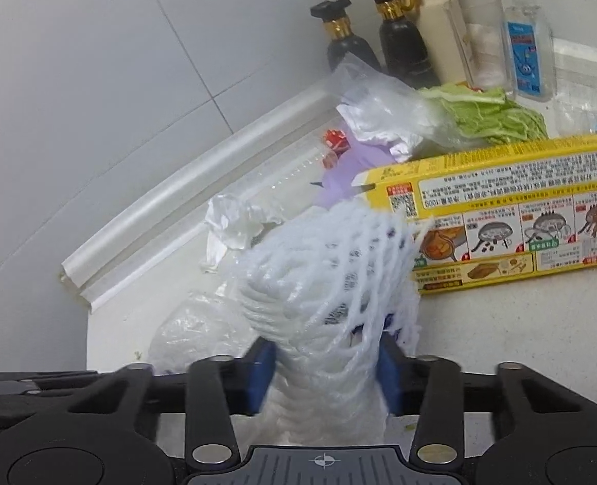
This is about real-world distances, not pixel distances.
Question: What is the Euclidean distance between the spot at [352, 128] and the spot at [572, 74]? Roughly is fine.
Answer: Going straight from the spot at [352, 128] to the spot at [572, 74] covers 261 mm.

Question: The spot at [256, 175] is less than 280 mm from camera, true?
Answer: No

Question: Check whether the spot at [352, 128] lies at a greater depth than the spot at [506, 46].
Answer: No

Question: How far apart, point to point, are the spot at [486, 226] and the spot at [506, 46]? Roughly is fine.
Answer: The segment joining the spot at [486, 226] and the spot at [506, 46] has a length of 263 mm.

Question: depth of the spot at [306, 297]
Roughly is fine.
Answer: The spot at [306, 297] is at a depth of 116 mm.

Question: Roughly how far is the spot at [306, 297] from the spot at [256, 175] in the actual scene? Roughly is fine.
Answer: The segment joining the spot at [306, 297] and the spot at [256, 175] has a length of 346 mm.

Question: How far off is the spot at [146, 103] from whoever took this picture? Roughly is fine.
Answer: The depth of the spot at [146, 103] is 372 mm.

